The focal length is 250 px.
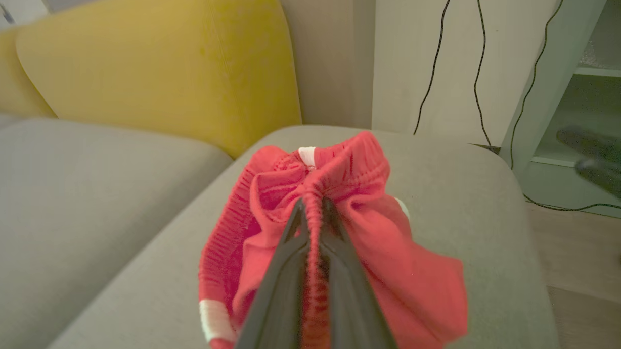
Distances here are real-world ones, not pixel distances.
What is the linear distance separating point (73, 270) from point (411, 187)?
1.814 ft

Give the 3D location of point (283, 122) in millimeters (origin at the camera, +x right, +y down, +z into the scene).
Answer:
(-86, -166, 799)

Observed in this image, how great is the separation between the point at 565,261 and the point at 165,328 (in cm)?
88.9

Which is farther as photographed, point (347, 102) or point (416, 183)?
point (347, 102)

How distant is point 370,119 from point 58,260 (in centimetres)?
98.1

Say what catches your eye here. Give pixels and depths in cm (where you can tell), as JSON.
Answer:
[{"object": "shelf", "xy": [560, 93]}, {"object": "yellow backrest", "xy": [156, 63], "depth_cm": 61.8}]

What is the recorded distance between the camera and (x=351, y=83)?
786 mm

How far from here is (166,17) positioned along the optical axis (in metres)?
0.541

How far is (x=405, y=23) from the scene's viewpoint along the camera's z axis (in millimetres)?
826

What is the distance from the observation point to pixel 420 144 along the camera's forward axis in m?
0.459

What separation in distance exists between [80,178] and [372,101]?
0.950m

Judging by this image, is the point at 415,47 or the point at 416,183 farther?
the point at 415,47

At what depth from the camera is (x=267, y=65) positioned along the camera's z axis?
678 millimetres

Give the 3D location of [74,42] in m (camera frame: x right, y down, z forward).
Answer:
(-0.711, -0.399, 0.725)

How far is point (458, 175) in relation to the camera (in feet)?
1.262

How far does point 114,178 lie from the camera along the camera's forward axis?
51.2 cm

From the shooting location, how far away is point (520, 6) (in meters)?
0.679
